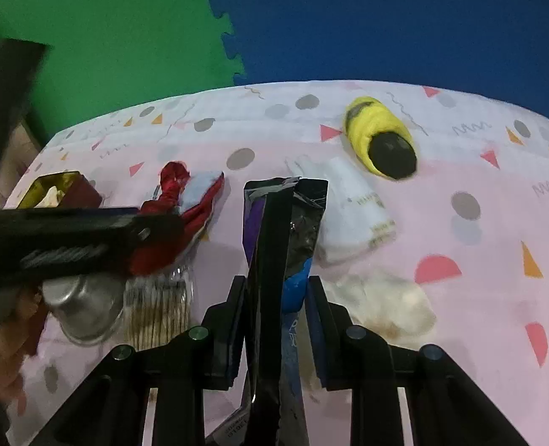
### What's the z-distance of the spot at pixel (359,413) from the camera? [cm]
Approx. 4.7 cm

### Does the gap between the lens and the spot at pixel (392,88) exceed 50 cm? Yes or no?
No

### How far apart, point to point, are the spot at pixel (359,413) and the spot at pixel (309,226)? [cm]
Approx. 8.5 cm

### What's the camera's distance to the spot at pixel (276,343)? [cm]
Approx. 8.2 cm

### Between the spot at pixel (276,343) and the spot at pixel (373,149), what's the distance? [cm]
Approx. 18.6 cm

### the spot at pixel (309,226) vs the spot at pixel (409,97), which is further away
The spot at pixel (409,97)

